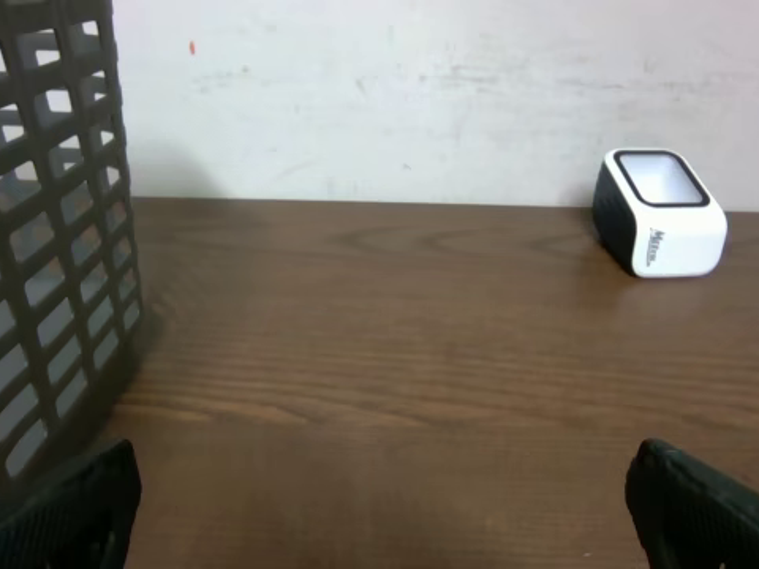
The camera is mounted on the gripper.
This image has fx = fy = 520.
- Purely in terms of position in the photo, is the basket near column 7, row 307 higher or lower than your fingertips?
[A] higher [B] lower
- A
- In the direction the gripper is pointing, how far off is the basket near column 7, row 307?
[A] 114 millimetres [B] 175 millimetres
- A
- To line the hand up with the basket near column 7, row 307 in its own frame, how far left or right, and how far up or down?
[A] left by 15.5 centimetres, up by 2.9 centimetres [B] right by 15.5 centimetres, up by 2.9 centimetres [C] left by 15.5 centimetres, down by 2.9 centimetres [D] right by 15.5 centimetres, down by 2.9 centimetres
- C
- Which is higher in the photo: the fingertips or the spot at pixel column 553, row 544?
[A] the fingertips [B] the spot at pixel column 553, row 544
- A
